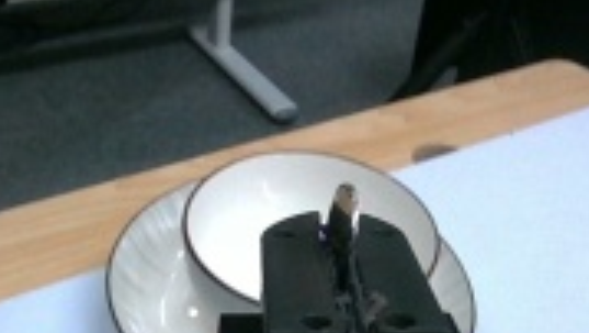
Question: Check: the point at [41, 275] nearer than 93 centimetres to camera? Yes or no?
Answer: yes

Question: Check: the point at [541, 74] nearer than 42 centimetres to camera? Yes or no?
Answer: no

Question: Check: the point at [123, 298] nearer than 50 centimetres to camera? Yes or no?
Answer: yes

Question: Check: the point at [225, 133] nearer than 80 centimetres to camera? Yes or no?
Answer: no

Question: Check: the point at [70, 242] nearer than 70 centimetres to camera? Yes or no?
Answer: yes

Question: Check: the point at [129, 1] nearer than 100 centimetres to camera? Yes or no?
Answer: no

